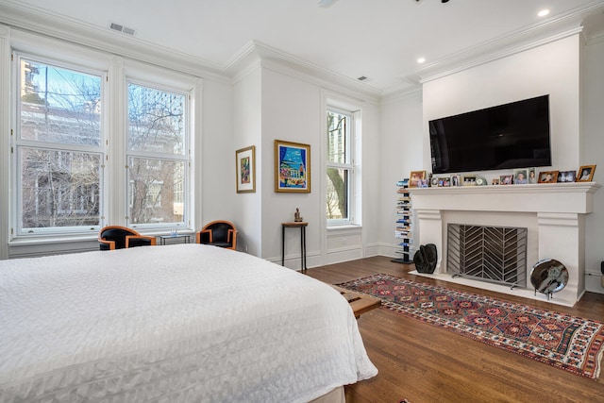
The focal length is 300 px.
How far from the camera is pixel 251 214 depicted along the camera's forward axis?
4.45m

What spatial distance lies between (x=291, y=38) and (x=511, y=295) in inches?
161

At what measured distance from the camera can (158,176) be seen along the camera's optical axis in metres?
4.31

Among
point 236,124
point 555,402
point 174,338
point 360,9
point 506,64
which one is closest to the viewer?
point 174,338

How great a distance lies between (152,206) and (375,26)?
12.3ft

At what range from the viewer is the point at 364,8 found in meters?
3.22

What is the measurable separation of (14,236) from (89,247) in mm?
706

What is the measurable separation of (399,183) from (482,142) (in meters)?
1.48

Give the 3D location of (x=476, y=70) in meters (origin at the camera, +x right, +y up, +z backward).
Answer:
(2.45, 1.84, -4.19)

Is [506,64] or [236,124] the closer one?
[506,64]

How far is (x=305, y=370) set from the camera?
46.6 inches

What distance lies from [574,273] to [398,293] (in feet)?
6.09

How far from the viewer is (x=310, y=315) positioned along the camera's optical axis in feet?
4.14

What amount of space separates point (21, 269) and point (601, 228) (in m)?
5.35

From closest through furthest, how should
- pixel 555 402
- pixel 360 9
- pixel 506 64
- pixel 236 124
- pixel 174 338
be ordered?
pixel 174 338 < pixel 555 402 < pixel 360 9 < pixel 506 64 < pixel 236 124

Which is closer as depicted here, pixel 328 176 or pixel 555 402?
pixel 555 402

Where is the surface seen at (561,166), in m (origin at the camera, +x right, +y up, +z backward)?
(3.00, 0.40, -3.46)

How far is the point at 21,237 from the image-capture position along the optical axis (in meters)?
3.38

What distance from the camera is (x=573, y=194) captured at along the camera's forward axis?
3225 millimetres

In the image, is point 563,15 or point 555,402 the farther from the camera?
point 563,15

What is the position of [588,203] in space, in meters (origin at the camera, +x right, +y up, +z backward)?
(3.12, -0.02, -3.24)

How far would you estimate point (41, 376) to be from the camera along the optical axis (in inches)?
29.5

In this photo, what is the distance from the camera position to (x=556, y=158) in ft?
11.5
